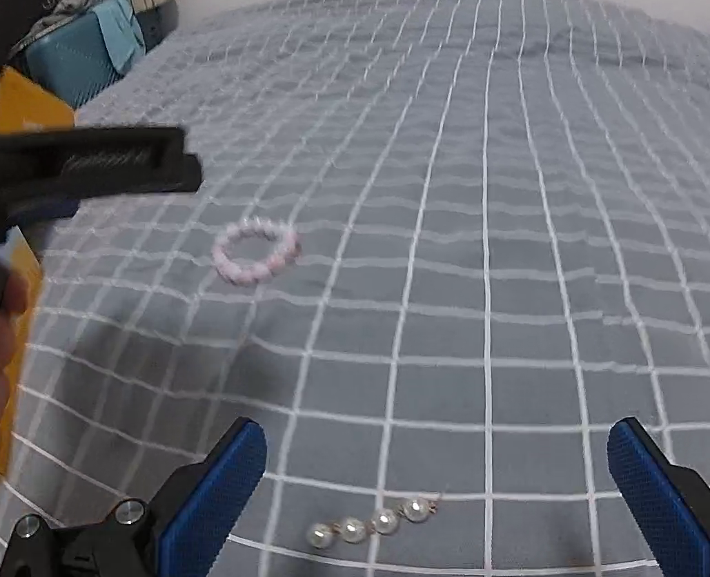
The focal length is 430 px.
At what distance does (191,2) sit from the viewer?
1052mm

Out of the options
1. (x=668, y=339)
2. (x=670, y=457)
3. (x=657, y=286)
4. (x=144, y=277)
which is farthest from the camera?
(x=144, y=277)

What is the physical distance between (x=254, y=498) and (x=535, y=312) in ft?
0.618

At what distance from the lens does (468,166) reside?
1.190 feet

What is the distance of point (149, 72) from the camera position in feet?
2.831

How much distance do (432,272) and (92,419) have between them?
0.248 meters

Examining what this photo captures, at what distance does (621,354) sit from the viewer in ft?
0.669

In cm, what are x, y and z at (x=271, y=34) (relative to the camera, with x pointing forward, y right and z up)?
(84.4, -21.9, 57.8)

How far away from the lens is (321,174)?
15.12 inches

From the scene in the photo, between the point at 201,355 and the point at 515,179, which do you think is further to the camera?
the point at 515,179

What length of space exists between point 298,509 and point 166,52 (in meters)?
1.142

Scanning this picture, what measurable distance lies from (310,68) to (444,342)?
0.628m

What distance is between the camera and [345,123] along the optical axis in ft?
1.578

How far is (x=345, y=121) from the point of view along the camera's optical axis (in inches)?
19.23

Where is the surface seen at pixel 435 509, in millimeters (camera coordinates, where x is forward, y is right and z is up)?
(169, 32, -98)

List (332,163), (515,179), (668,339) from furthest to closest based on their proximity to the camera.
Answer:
(332,163), (515,179), (668,339)

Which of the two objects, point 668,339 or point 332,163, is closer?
point 668,339

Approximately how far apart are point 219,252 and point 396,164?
0.589 ft

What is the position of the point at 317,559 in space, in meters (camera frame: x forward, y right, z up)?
(0.161, -0.023, -0.118)

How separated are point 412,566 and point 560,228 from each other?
0.248m

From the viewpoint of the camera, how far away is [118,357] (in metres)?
0.263

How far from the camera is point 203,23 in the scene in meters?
1.013

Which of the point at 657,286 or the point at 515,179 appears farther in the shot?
the point at 515,179
